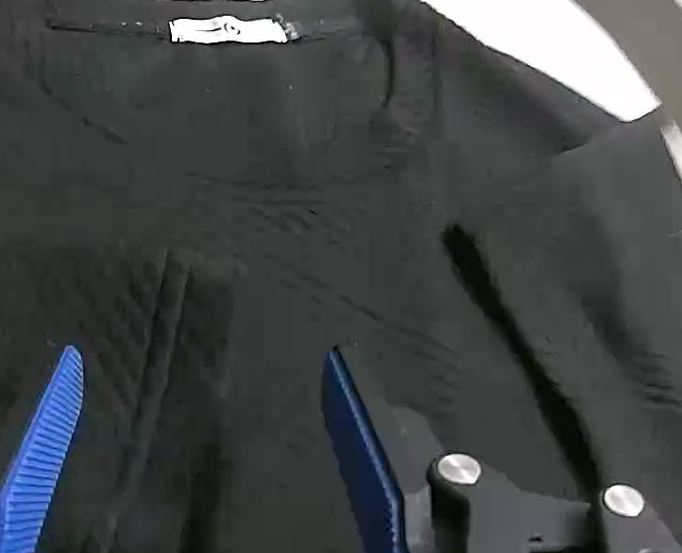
Depth estimate for the point at <493, 173>, please. Answer in m. Roughly is fine. Answer: It's about 0.25 metres away.
Check the photo: how much farther is the point at <465, 203> than the point at <450, 316>? Answer in m. Roughly is fine. Answer: The point at <465, 203> sits 0.03 metres further back.
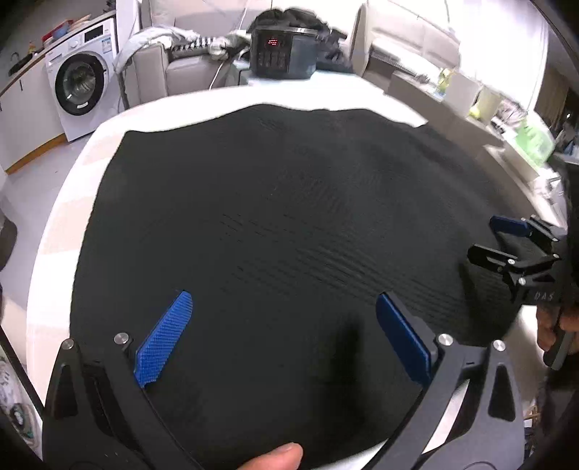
Depth estimate for the point at <159, 114>, please. Answer in m. Roughly is fine. Answer: It's about 0.34 metres away.
Check the photo: how much farther is the point at <272, 80> than the point at <242, 311>? Answer in m. Roughly is fine. Answer: The point at <272, 80> sits 0.59 metres further back.
